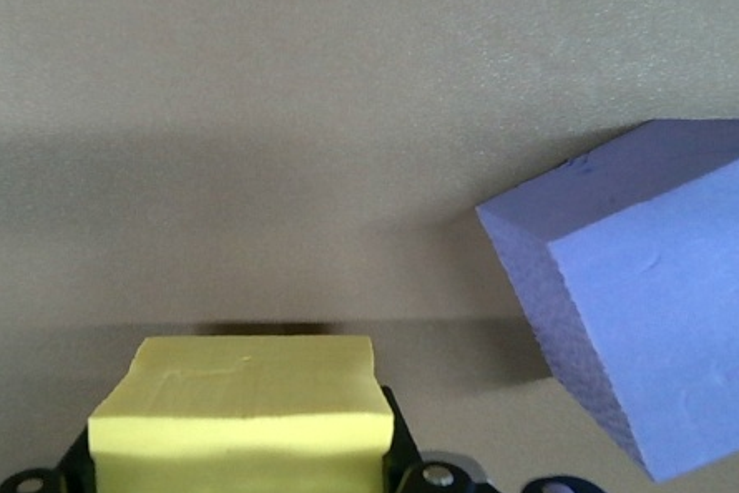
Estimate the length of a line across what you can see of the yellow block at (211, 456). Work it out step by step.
Physical span ≈ 5.7 cm
Edges: (93, 456), (381, 456)
Span in pixels = 381 - 93 = 288 px
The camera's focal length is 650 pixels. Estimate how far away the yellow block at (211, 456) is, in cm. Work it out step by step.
Depth = focal length × physical span / span in pixels = 650 × 5.7 / 288 = 12.9 cm
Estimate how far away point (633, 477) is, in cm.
20.0
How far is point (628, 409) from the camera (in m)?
0.14
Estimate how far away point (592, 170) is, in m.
0.17
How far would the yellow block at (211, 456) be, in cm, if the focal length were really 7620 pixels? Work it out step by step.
Depth = focal length × physical span / span in pixels = 7620 × 5.7 / 288 = 150.8 cm
